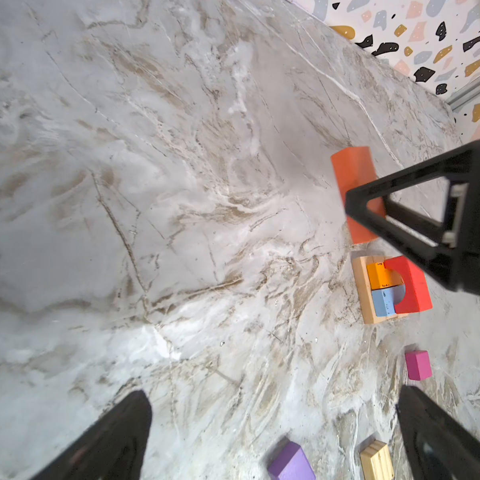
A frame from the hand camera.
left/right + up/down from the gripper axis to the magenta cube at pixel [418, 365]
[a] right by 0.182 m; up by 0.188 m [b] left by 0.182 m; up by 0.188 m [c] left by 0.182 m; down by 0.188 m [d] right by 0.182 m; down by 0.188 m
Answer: [d]
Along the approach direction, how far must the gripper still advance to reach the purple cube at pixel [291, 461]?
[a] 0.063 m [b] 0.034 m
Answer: [a]
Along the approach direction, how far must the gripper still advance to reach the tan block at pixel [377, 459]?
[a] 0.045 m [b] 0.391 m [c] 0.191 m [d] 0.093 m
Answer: [d]
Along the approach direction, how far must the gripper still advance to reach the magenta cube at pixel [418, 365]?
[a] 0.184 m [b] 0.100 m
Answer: [a]
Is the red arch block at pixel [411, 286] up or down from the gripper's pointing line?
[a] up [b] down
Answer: [b]
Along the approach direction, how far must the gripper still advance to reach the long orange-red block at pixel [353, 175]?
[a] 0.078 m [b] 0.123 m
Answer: [b]
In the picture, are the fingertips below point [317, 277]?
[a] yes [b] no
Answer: [a]
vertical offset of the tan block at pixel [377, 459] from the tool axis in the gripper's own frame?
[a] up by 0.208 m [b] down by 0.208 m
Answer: [b]
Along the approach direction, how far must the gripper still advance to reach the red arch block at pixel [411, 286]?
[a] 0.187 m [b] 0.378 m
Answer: [a]
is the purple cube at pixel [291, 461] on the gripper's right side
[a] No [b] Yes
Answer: [b]
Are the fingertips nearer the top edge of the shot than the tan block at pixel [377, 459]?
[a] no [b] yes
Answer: [b]
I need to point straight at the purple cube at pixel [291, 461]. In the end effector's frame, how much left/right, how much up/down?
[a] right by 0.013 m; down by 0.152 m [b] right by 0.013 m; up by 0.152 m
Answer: [a]
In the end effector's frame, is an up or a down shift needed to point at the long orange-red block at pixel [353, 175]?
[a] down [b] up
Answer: [b]
